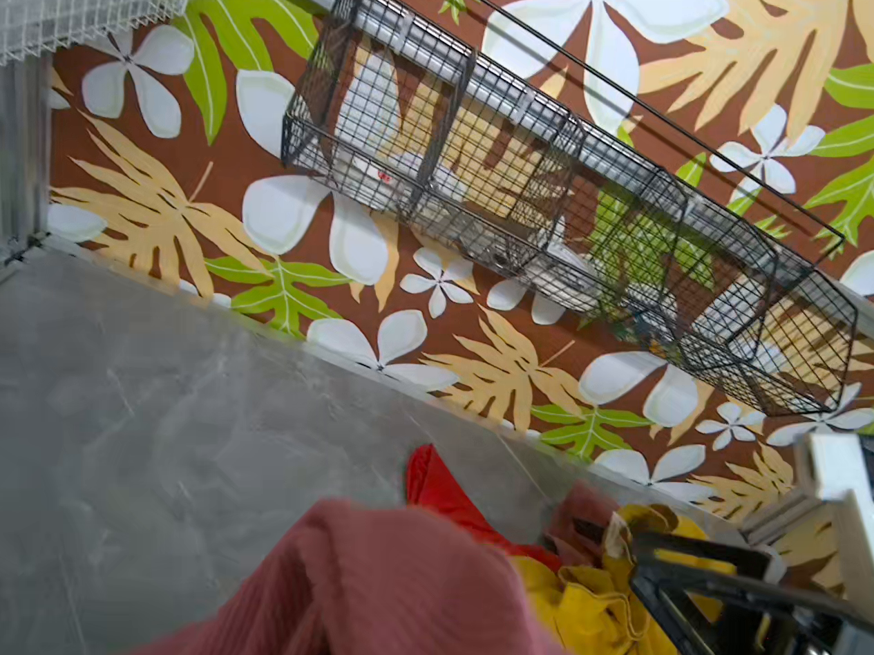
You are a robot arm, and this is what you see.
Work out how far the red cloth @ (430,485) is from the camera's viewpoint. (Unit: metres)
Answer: 0.542
